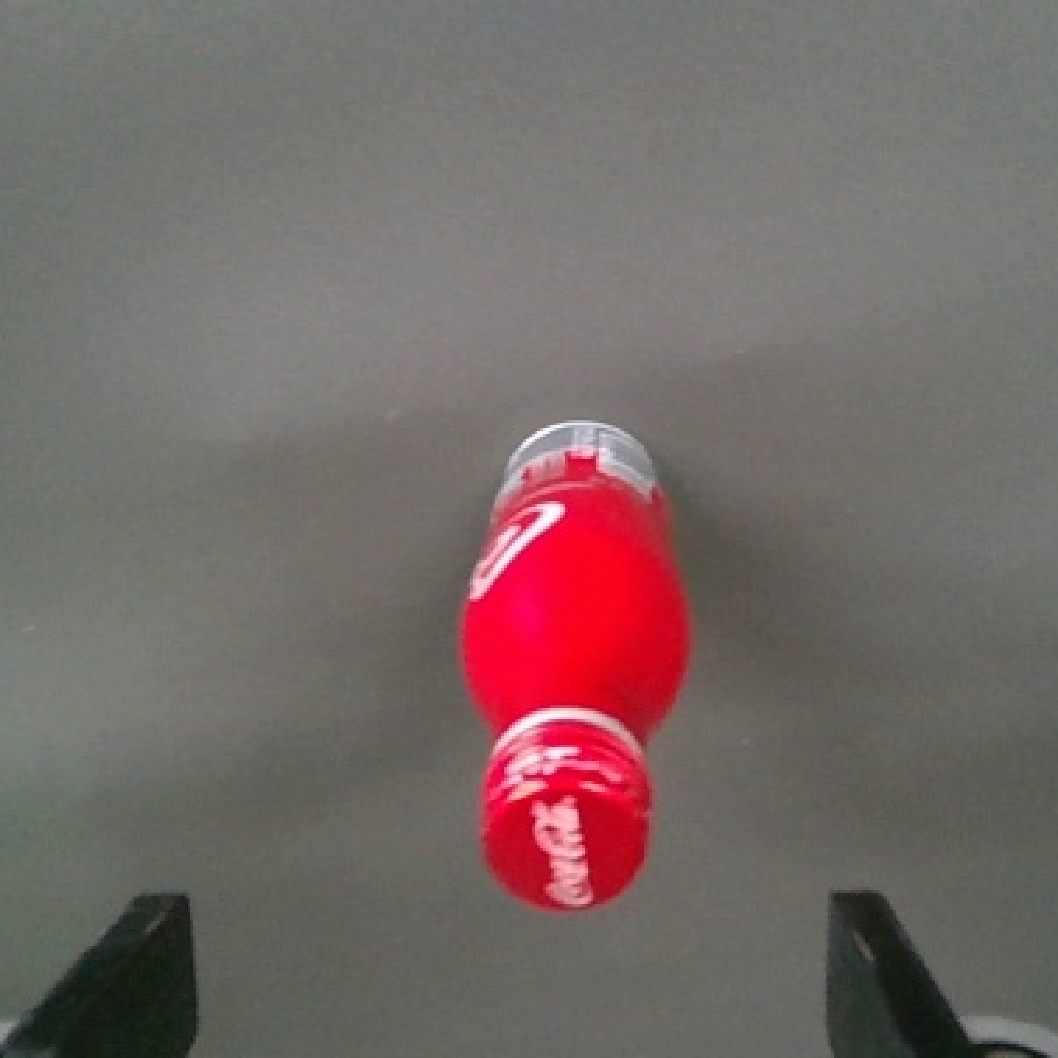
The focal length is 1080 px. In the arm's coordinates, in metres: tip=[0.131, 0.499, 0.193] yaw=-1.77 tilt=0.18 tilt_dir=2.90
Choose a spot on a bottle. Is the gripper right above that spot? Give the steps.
Bottle: at (575, 625)
Where the gripper would land: (507, 833)
Error right in the picture ≈ 0.011 m
Error up in the picture ≈ 0.016 m
Picture right, in the arm's axes = (cos(yaw), sin(yaw)) = (cos(-1.77), sin(-1.77)) = (-0.198, -0.980)
Picture up, in the arm's axes = (-sin(yaw), cos(yaw)) = (0.980, -0.198)
Move = error right * picture right + error up * picture up = 0.011 * (-0.198, -0.980) + 0.016 * (0.980, -0.198) = (0.014, -0.014) m
New position = tip + move = (0.131, 0.499) + (0.014, -0.014) = (0.145, 0.485) m
Distance to move = sqrt(0.014^2 + (-0.014)^2) = 0.01980 m
Lined up (within 0.02 m)? 0.01980 < 0.02, so yes
